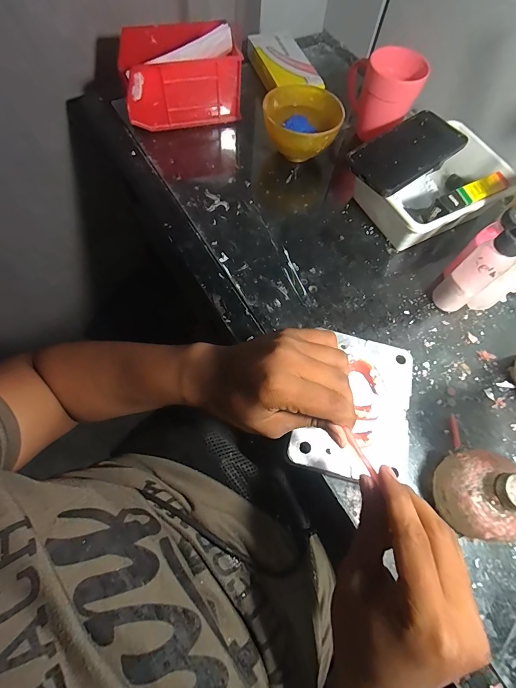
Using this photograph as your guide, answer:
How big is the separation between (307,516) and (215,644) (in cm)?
16.9

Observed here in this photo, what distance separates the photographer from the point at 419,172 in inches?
16.21

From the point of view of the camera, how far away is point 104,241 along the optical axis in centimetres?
80.5

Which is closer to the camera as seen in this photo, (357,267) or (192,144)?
(357,267)

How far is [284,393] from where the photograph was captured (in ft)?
0.751

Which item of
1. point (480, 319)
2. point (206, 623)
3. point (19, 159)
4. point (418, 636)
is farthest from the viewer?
point (19, 159)

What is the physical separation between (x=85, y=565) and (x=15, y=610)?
42mm

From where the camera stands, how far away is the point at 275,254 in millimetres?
433

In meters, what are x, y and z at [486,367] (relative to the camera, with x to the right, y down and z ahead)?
(0.264, 0.027, 0.388)

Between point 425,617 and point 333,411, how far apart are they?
0.118 metres

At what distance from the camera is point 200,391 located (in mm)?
283

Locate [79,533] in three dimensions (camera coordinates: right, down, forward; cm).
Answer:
(-12.8, 13.5, 24.0)

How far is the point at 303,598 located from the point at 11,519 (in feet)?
0.857

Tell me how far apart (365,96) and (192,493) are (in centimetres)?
56.8

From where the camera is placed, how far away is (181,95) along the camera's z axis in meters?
0.473

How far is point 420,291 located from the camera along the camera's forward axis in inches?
16.74

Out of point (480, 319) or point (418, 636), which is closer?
point (418, 636)

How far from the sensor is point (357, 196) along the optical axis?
47.9 cm

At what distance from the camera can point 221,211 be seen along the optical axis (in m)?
0.456

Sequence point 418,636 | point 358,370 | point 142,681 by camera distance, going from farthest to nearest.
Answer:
point 358,370, point 142,681, point 418,636

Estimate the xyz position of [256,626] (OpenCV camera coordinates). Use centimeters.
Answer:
(-0.1, 22.5, 26.8)

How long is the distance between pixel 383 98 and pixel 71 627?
0.633 metres

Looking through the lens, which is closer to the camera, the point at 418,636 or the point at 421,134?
the point at 418,636
